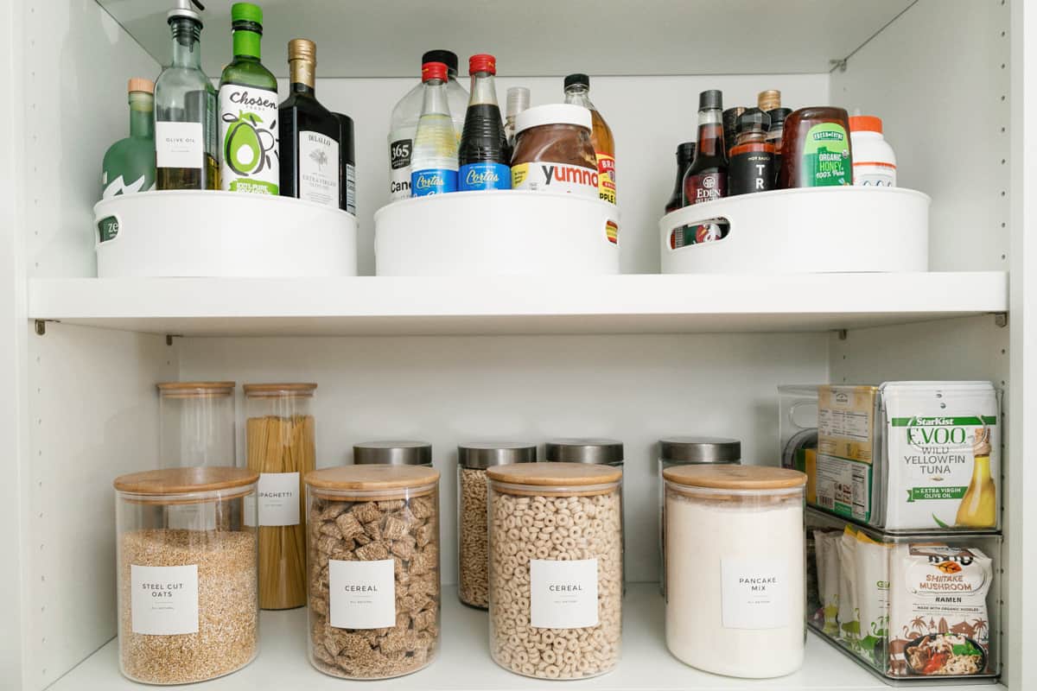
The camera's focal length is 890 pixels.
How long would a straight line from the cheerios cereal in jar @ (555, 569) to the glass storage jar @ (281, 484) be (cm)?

roughly 39.4 cm

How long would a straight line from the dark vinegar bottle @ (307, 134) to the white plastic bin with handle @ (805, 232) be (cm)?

roughly 54.3 cm

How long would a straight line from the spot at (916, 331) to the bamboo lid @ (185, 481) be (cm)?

roughly 84.7 cm

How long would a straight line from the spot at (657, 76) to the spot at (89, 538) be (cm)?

roughly 92.2 cm

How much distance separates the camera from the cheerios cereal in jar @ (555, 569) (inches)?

About 34.9 in.

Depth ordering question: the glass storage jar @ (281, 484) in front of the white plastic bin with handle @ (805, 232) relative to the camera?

No.

